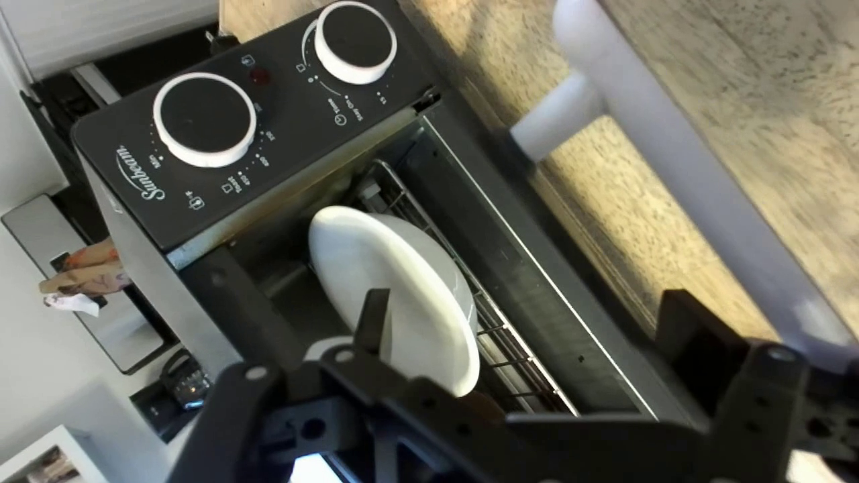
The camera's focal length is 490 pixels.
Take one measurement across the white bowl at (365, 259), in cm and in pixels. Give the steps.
Actual span ≈ 13.3 cm
Edge pixels: (313, 219), (476, 382)
Span in the image = sqrt((476 - 313)^2 + (382 - 219)^2) = 231 px
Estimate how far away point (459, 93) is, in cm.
30.4
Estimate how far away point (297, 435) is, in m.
0.113
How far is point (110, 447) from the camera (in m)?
1.698
